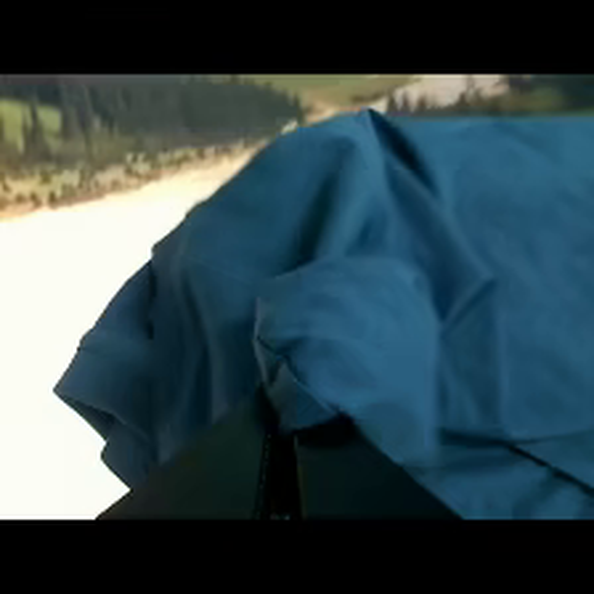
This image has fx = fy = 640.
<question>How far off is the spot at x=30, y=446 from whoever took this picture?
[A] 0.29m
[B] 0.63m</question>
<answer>A</answer>
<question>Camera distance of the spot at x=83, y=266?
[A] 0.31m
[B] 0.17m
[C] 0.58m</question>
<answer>A</answer>
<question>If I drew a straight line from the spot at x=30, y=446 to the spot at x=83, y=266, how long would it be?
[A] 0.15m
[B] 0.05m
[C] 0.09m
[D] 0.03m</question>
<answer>C</answer>
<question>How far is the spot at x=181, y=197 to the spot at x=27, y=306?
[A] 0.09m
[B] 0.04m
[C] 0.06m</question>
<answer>A</answer>
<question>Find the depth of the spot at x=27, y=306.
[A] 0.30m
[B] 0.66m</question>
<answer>A</answer>
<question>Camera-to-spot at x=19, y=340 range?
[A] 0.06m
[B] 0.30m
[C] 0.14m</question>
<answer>B</answer>
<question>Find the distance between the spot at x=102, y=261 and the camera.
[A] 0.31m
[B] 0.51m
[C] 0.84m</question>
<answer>A</answer>
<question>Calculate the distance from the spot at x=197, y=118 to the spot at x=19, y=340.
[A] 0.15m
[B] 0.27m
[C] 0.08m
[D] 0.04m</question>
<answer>A</answer>
